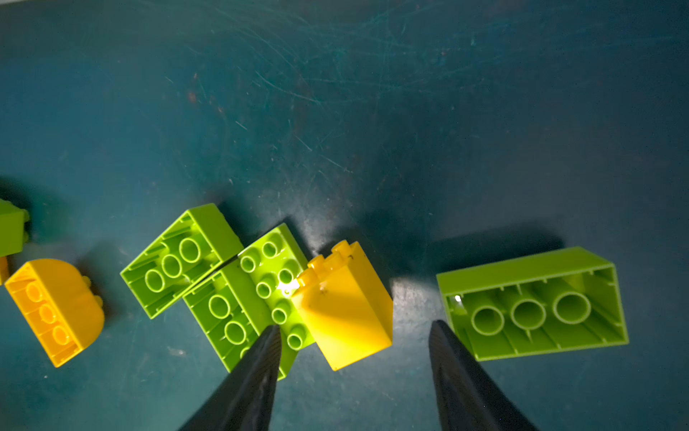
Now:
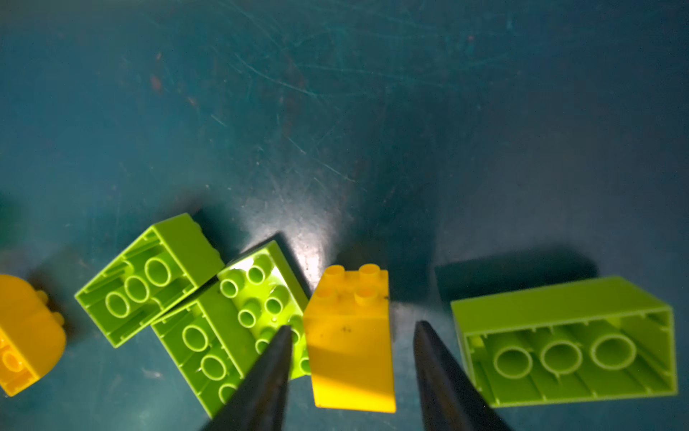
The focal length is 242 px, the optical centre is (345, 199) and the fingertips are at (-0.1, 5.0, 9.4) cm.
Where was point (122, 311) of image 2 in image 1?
[158, 287]
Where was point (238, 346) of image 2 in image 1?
[256, 313]
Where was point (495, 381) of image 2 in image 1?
[473, 339]
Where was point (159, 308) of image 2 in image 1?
[189, 282]
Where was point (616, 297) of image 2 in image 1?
[571, 259]
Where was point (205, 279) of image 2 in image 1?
[228, 256]
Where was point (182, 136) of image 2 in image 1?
[211, 139]
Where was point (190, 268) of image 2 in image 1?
[216, 246]
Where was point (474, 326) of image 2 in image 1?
[453, 288]
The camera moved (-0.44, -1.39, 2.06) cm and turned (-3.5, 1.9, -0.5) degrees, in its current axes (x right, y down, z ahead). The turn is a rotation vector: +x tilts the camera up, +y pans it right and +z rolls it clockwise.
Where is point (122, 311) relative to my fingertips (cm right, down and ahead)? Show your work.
Match in image 1: (158, 287)
Lens distortion: small
Corrected for the turn = (158, 287) rotated by (3.5, -1.9, 0.5) degrees = (148, 271)
Shift in y = 271 - 311 = -40 px
Pixels from centre = 271 - 199 = 72 px
Depth = (focal length × move down - pixels from centre × move ahead) / shift = (242 × (-1.39) - 72 × 2.06) / (-40) = (-336.38 - 148.32) / (-40) = -484.7 / (-40) = 12.1 cm
Right of the camera ≈ -11.2 cm
Down from the camera ≈ 5.3 cm
Offset = (right, down, depth) - fingertips = (-11.2, 5.3, 12.1) - (-0.1, 5.0, 9.4) = (-11.1, 0.3, 2.7) cm
Would closing now pinch that exact spot? no
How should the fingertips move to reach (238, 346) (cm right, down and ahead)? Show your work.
Match in image 1: (256, 313)
Lens distortion: small
Corrected for the turn = (256, 313) rotated by (3.5, -1.9, 0.5) degrees = (248, 296)
Shift in y = 296 - 346 = -50 px
Pixels from centre = 296 - 199 = 97 px
Depth = (focal length × move down - pixels from centre × move ahead) / shift = (242 × (-1.39) - 97 × 2.06) / (-50) = (-336.38 - 199.82) / (-50) = -536.2 / (-50) = 10.7 cm
Right of the camera ≈ -4.7 cm
Down from the camera ≈ 6.1 cm
Offset = (right, down, depth) - fingertips = (-4.7, 6.1, 10.7) - (-0.1, 5.0, 9.4) = (-4.6, 1.1, 1.3) cm
Would closing now pinch that exact spot? maybe
